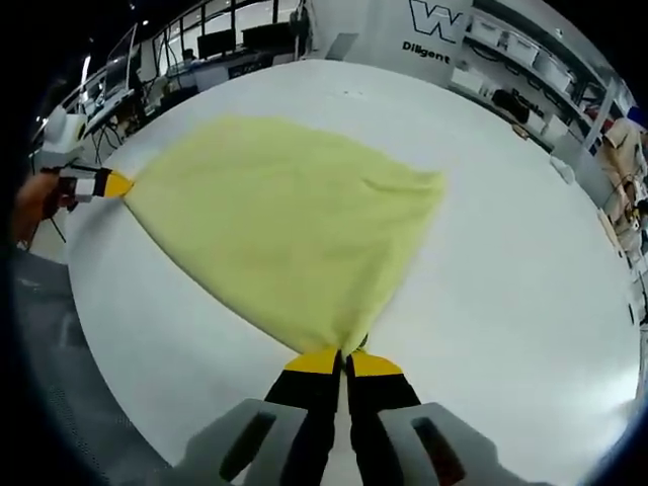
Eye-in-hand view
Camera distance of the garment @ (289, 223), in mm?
161mm, roughly.
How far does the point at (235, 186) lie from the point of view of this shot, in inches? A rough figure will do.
Around 7in.
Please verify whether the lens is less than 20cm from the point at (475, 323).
Yes.
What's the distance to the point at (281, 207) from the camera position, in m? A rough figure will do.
The depth is 0.17m.
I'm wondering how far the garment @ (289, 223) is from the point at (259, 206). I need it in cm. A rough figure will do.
About 4cm.
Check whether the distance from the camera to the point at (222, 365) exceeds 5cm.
Yes.
